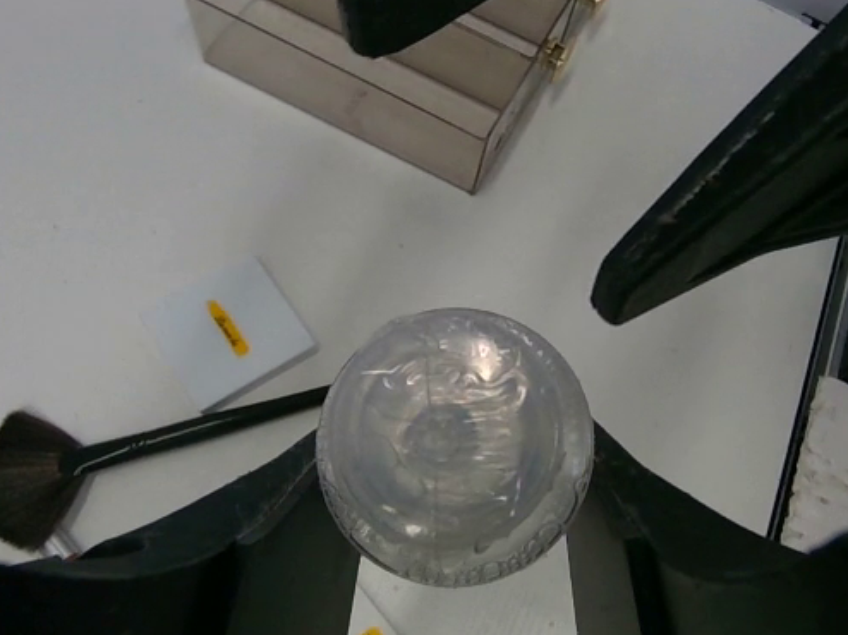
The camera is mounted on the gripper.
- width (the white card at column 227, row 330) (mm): 76
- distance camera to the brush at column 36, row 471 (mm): 341
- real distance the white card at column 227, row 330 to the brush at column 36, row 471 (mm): 121
